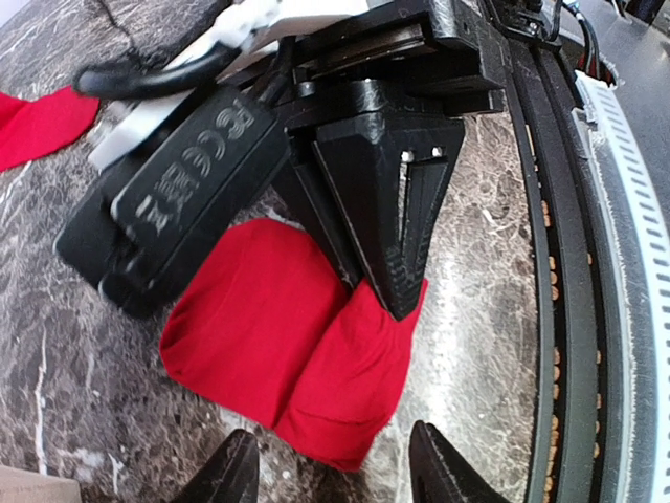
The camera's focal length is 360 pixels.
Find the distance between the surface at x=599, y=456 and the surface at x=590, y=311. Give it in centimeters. 7.6 centimeters.
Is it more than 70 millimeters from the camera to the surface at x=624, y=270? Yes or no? Yes.
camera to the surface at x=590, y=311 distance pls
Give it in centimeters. 15.4 centimeters.
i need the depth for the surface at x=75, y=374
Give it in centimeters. 13.6 centimeters.
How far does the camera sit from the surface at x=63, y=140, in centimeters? 19.7 centimeters.
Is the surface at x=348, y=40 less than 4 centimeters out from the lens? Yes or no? No.
